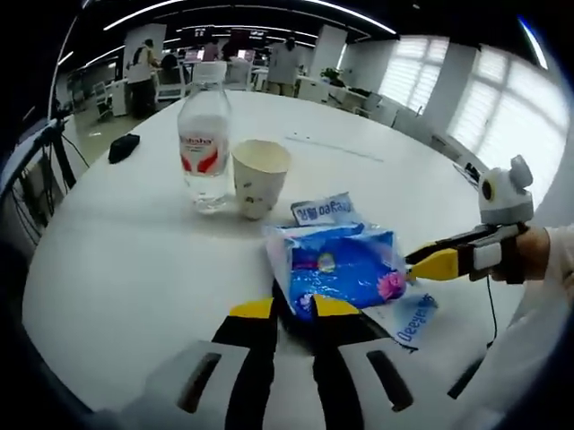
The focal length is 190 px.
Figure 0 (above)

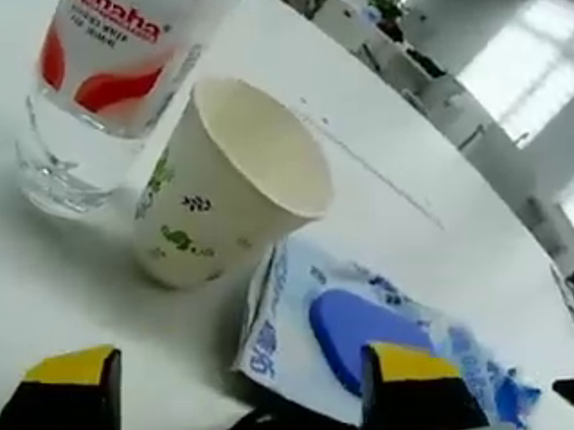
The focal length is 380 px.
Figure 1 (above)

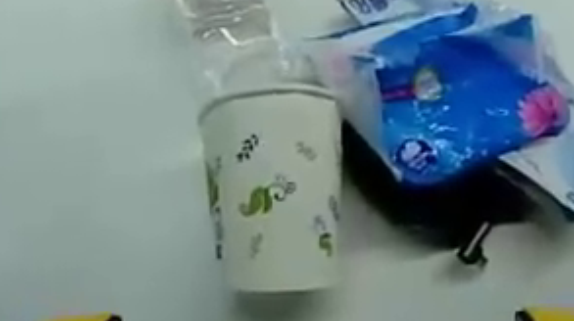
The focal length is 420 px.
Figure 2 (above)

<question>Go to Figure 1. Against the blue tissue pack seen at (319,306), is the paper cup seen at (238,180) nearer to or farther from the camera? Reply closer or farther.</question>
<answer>closer</answer>
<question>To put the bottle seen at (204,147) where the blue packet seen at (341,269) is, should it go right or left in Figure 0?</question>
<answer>right</answer>
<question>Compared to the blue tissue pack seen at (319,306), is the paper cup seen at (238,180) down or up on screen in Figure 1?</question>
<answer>up</answer>
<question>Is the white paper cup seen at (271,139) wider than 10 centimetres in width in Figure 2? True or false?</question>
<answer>false</answer>
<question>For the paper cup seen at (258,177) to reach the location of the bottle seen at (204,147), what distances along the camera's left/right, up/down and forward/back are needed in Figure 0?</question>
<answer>left 5 centimetres / up 3 centimetres / back 2 centimetres</answer>
